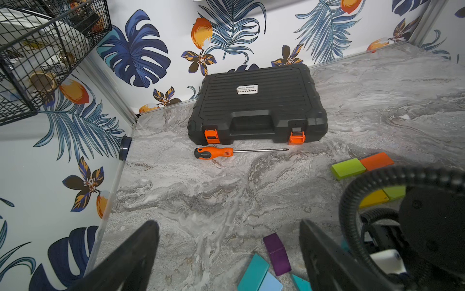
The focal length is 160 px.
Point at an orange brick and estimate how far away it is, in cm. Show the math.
Location: (376, 161)
Edges: (363, 165), (390, 157)
Size in the image = sqrt((390 - 363)^2 + (165 - 157)^2) = 28 px
Real size: about 6.0 cm
Depth = focal length * real size / size in the image = 160 * 6.0 / 28 = 34.3 cm
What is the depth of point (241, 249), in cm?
32.1
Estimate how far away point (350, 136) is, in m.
0.426
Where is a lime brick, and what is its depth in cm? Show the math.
Location: (349, 168)
Edges: (333, 173), (362, 164)
Size in the image = sqrt((362 - 333)^2 + (173 - 164)^2) = 30 px
Real size: about 6.5 cm
Depth = focal length * real size / size in the image = 160 * 6.5 / 30 = 34.7 cm
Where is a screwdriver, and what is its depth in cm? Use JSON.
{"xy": [207, 153], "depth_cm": 44.8}
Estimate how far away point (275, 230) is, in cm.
32.7
